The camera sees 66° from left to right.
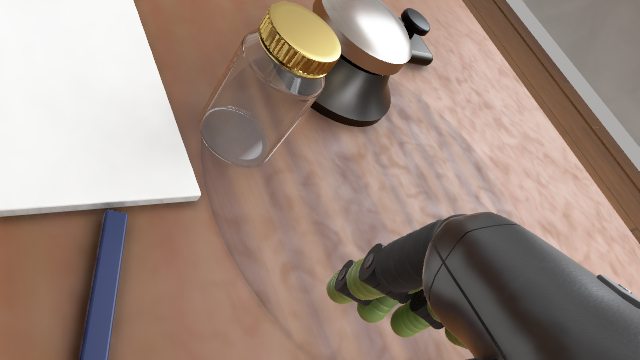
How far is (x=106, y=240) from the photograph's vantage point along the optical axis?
320 mm

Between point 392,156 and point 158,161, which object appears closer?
point 158,161

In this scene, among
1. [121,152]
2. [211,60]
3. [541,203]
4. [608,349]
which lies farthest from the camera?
[541,203]

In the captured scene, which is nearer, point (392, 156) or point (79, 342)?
point (79, 342)

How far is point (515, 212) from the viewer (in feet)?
2.140

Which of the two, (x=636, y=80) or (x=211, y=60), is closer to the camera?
(x=211, y=60)

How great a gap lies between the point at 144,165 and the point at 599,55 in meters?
4.448

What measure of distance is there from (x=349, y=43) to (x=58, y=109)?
11.01 inches

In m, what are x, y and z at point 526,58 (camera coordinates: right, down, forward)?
(1.482, -0.872, 3.528)

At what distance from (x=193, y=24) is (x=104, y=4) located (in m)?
0.093

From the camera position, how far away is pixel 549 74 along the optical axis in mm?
3651

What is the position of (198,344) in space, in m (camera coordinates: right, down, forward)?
(-0.080, 0.108, 0.324)

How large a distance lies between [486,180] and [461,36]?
382 millimetres

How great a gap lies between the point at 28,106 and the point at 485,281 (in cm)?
34.6

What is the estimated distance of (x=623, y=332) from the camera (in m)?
0.079

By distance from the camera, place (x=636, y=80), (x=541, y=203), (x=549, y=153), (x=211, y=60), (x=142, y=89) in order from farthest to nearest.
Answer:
(x=636, y=80), (x=549, y=153), (x=541, y=203), (x=211, y=60), (x=142, y=89)

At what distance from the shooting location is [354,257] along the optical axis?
0.445 m

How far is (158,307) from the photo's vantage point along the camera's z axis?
324 mm

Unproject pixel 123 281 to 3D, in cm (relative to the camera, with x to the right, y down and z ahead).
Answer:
(-12.8, 6.6, 32.1)

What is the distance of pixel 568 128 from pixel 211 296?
330.3 centimetres

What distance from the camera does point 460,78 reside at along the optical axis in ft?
2.657

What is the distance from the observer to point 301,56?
0.347m

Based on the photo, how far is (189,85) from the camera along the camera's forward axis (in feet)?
1.501
